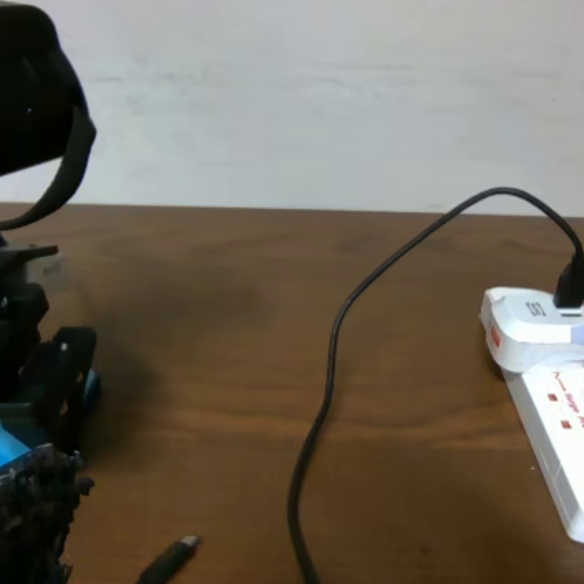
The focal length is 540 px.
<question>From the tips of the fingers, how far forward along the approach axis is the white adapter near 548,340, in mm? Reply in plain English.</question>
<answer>The forward offset of the white adapter near 548,340 from the gripper's fingertips along the approach axis is 215 millimeters.</answer>
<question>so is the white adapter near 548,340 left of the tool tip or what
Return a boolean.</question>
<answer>false</answer>
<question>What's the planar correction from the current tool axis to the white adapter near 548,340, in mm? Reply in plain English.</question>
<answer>The sideways and vertical offset from the gripper's axis to the white adapter near 548,340 is 133 millimeters right and 89 millimeters down.</answer>
